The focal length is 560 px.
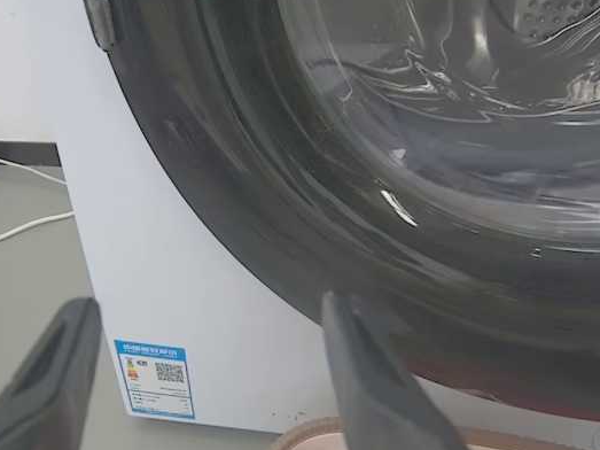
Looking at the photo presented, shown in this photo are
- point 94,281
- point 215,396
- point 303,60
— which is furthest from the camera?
point 215,396

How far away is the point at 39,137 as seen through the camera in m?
1.06

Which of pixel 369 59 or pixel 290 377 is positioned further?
pixel 290 377

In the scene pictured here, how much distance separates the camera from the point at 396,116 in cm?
39.2

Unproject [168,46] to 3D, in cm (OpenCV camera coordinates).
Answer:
(-7.4, -9.8, 31.2)

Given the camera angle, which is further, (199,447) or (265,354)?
(199,447)

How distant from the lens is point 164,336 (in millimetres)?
490

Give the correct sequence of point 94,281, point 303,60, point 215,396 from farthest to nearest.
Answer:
1. point 215,396
2. point 94,281
3. point 303,60

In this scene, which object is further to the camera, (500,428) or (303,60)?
(500,428)

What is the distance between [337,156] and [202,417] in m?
0.33

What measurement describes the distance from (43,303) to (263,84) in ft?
1.91

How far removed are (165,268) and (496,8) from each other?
11.48 inches

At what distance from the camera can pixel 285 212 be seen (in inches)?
14.09

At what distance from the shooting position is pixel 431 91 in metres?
0.39

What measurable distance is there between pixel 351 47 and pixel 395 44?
0.03 metres

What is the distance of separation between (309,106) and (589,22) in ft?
0.59

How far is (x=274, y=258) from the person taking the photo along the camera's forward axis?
0.36 metres

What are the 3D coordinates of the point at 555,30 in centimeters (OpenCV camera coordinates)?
(15.6, -11.9, 37.4)

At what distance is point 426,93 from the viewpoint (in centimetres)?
39.4

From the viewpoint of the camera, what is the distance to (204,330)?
0.48 metres

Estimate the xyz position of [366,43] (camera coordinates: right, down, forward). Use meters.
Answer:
(0.040, -0.113, 0.370)

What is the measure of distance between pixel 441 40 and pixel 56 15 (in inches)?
9.42

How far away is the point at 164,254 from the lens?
0.43 meters
